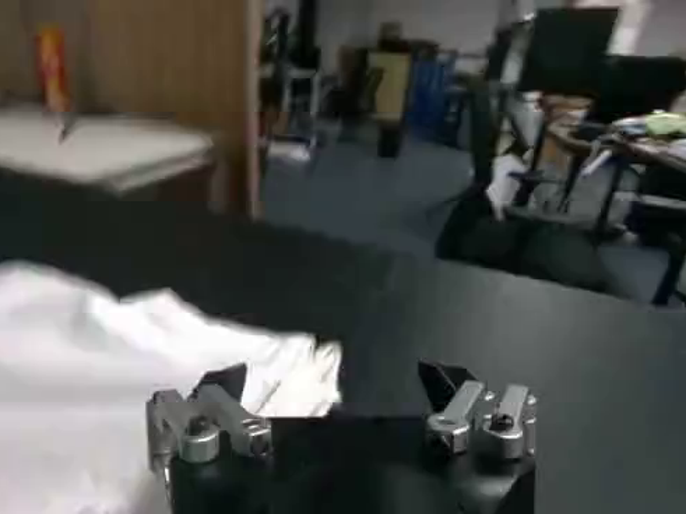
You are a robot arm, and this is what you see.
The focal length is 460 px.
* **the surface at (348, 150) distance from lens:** 5.43 m
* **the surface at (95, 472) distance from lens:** 0.22 m
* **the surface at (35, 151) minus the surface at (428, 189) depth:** -3.47 m
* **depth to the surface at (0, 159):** 0.76 m
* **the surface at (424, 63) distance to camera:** 6.50 m
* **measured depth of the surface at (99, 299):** 0.36 m
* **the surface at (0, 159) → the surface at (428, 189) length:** 3.83 m
